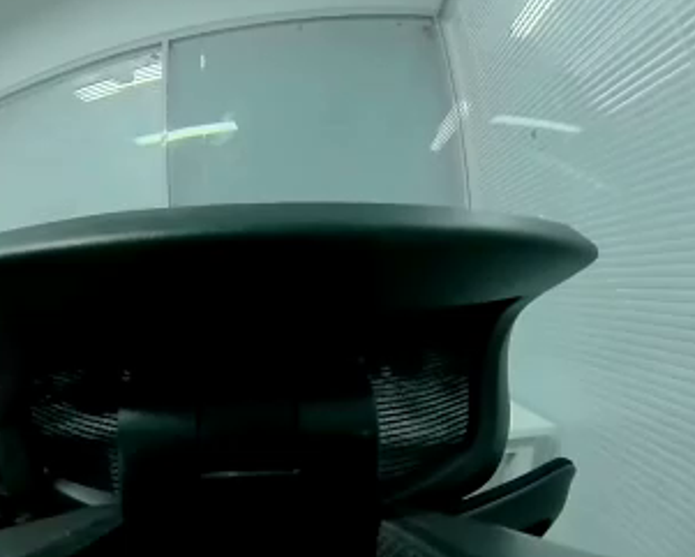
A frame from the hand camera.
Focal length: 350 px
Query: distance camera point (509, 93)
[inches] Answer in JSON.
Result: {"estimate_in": 45.4}
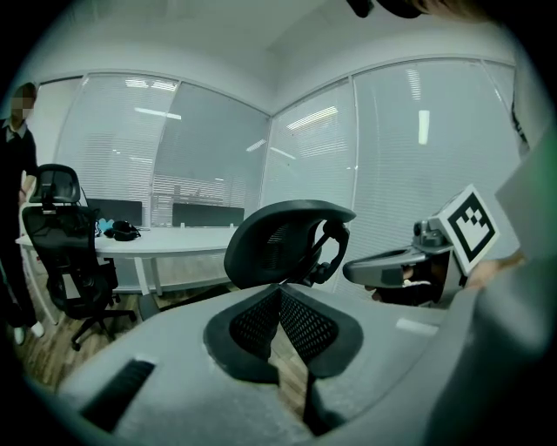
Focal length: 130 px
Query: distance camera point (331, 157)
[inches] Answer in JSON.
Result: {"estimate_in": 40.1}
